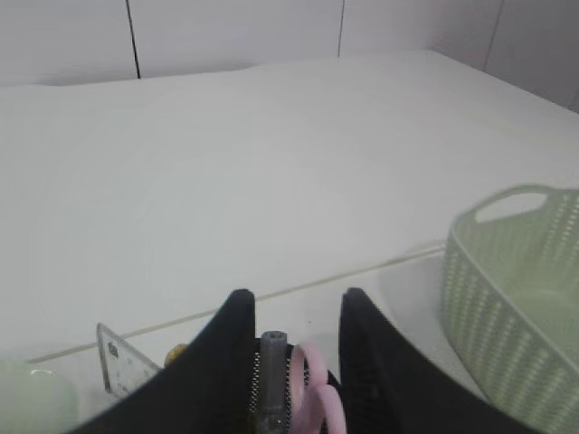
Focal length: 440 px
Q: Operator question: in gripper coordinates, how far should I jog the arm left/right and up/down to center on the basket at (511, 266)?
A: right by 17.7 cm / down by 10.7 cm
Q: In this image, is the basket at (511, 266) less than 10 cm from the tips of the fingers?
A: no
